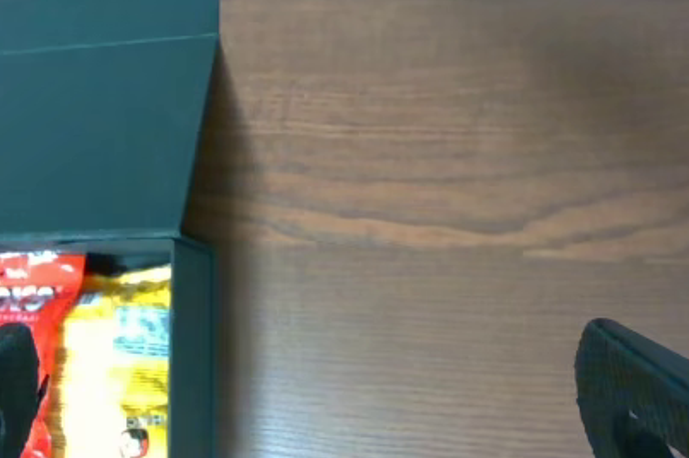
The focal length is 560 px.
From which side should air be blown at the yellow packet seen at x=108, y=416 to move it toward the photo's middle, right or left?
left
If you covered the half of the photo that does show the red packet seen at x=5, y=287, which half would stay visible, right or left?
right
